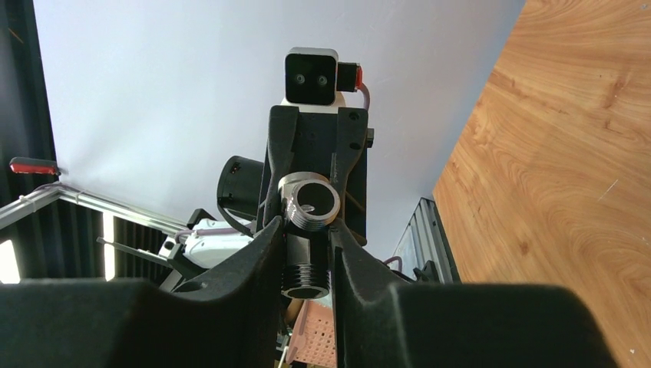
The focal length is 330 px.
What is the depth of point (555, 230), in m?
0.316
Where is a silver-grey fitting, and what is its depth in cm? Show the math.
Position in the image: (308, 193)
Opposite edges: (285, 206), (338, 194)
Span in pixels = sqrt((338 - 285)^2 + (206 - 194)^2) = 54 px
Real span ≈ 2.4 cm
Depth = focal length * real span / span in pixels = 330 * 2.4 / 54 = 14.7 cm
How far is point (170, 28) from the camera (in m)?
0.676
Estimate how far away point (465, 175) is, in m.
0.566
